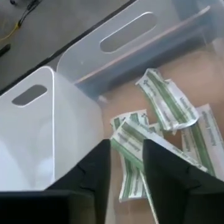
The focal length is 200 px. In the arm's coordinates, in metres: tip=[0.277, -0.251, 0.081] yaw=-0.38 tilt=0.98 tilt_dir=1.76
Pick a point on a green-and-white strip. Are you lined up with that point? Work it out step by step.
Green-and-white strip: at (126, 163)
Where the gripper would land if lowered vertically: (187, 167)
Gap right in the image ≈ -0.058 m
Gap up in the image ≈ 0.008 m
Image right, in the arm's axes = (cos(yaw), sin(yaw)) = (cos(-0.38), sin(-0.38)) = (0.929, -0.371)
Image up, in the arm's axes = (-sin(yaw), cos(yaw)) = (0.371, 0.929)
Move = gap right × image right + gap up × image up = -0.058 × (0.929, -0.371) + 0.008 × (0.371, 0.929) = (-0.051, 0.029) m
New position = tip + move = (0.277, -0.251) + (-0.051, 0.029) = (0.226, -0.222) m
Distance to move = √((-0.051)² + 0.029²) = 0.059 m
Lined up (within 0.02 m)? 0.059 ≥ 0.02, so no
